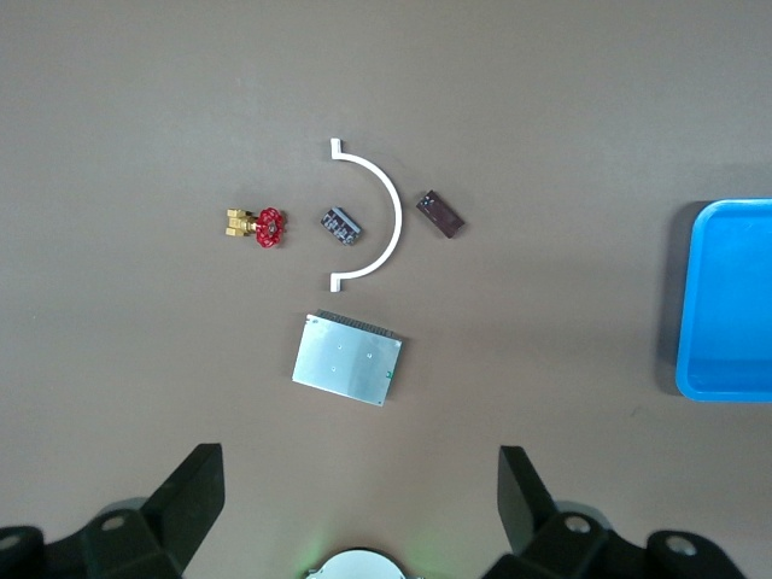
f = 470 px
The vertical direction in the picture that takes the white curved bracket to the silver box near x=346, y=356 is down.
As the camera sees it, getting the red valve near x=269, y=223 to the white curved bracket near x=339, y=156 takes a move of 3.6 in to the right, 3.3 in up and 0.4 in back.
